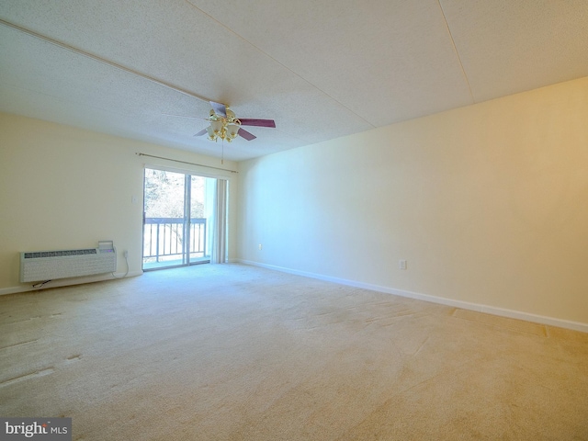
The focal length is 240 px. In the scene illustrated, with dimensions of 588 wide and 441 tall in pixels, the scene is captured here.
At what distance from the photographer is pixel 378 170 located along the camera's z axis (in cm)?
363

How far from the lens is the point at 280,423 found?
4.06 ft

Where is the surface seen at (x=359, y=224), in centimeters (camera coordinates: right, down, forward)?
(105, 7, 383)

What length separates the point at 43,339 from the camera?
2043mm

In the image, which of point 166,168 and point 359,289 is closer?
point 359,289

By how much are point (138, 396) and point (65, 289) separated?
10.6ft

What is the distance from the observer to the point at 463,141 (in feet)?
9.62

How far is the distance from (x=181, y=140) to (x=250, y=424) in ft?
14.2

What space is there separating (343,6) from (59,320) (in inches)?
148

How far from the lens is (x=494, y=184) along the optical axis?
274cm

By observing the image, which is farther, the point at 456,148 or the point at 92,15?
the point at 456,148

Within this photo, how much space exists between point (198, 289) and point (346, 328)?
90.7 inches

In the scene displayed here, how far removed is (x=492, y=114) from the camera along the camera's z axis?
9.04ft

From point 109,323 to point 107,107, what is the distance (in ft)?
8.50

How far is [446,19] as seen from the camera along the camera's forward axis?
169 centimetres

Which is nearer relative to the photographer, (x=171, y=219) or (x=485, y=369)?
(x=485, y=369)

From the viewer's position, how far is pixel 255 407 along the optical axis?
134 centimetres

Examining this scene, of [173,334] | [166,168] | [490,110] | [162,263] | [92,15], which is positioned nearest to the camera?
[92,15]

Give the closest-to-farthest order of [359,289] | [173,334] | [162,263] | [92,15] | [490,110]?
[92,15]
[173,334]
[490,110]
[359,289]
[162,263]

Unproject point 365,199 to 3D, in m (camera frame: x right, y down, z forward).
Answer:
(1.12, -0.33, 3.78)

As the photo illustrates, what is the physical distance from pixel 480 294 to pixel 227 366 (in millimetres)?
2886

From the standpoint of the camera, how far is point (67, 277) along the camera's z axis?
369 cm

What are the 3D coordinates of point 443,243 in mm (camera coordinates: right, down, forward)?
(1912, 288, 3064)
